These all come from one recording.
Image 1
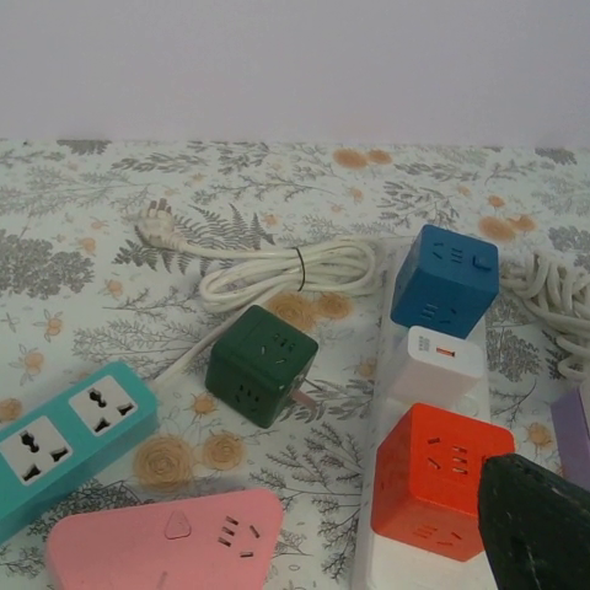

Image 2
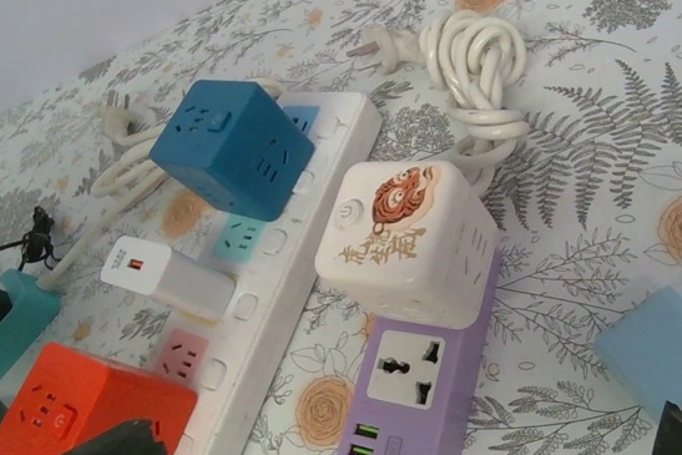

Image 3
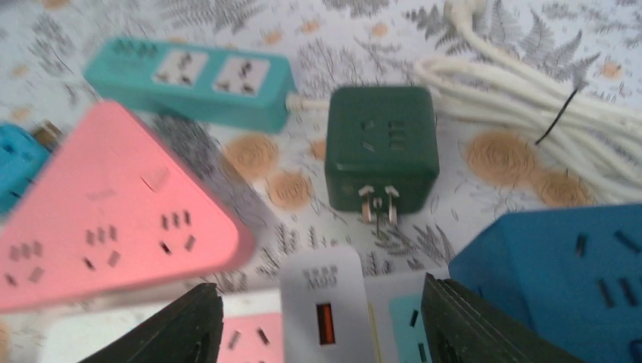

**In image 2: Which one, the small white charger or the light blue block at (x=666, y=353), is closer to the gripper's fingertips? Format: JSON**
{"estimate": "light blue block"}

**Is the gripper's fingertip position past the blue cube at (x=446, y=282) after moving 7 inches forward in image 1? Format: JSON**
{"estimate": false}

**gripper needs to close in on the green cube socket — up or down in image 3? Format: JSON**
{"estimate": "up"}

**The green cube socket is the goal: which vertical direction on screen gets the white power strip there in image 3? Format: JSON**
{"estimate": "up"}

